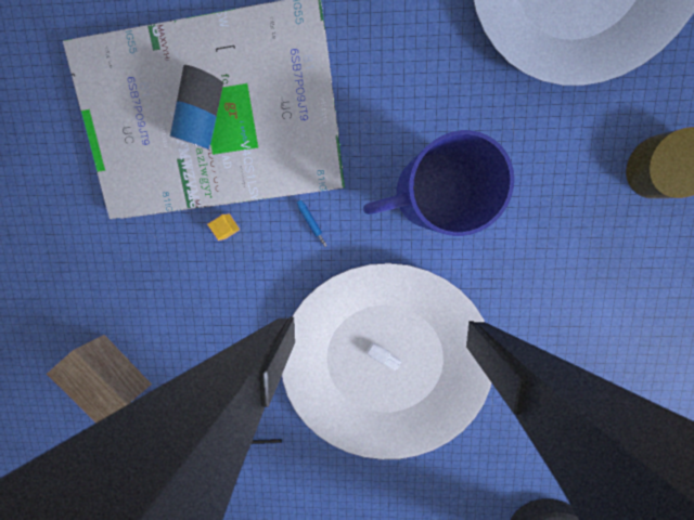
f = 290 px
In the left-right direction, the mug is displaced from the claw by 0.087 m right.
In the wrist camera view, aligning the jaws with the book takes a move of 0.111 m left and 0.125 m up.
The gap between the jaw tips and the plug at (310, 221) is about 0.203 m.
You point straight at the plug at (383, 355) after moving 0.020 m right and 0.117 m down.
In the wrist camera image, pointing straight at the mug requires the gripper to move up.
The end effector points straight at the cylinder after shifting 0.264 m right and 0.079 m up.
